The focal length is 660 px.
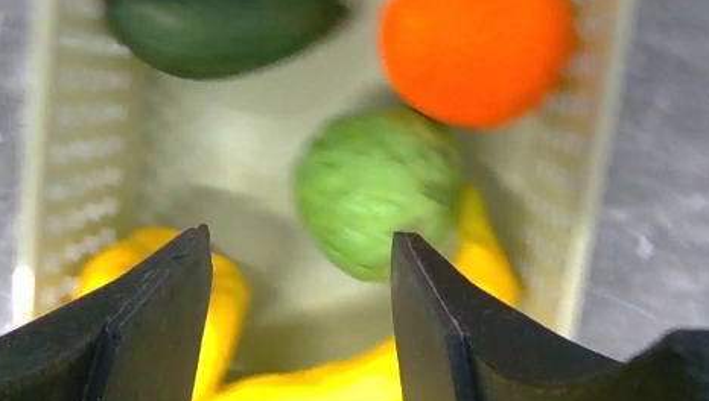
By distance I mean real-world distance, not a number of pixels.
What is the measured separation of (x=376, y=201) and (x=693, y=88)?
0.547ft

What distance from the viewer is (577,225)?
24.3 cm

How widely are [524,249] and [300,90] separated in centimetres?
12.8

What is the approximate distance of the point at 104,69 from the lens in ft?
0.905

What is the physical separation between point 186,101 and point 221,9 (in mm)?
74

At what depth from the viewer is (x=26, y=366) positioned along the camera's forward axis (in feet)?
0.234

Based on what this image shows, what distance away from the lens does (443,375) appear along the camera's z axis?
0.086 metres

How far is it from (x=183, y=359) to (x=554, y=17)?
187 mm

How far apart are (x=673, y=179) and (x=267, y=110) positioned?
19.5 centimetres

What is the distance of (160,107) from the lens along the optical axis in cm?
32.1

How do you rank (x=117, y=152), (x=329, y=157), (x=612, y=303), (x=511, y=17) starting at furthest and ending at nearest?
(x=612, y=303), (x=117, y=152), (x=329, y=157), (x=511, y=17)

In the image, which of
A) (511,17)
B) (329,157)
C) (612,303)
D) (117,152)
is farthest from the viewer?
(612,303)

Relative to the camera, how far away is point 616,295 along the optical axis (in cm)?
32.5

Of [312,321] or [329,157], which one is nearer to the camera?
[329,157]

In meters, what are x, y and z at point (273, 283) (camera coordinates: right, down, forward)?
(-0.041, 0.041, 0.333)

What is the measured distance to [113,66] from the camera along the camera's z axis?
0.929 feet

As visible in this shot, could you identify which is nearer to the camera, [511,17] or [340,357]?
[511,17]

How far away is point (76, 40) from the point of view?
0.830ft

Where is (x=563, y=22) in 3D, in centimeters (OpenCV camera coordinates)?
(7.8, -6.7, 24.6)

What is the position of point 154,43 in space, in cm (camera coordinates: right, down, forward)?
(-8.1, -6.4, 26.1)

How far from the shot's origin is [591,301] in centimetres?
32.7

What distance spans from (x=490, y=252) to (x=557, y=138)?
5.5cm

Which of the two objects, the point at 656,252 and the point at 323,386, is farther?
the point at 656,252
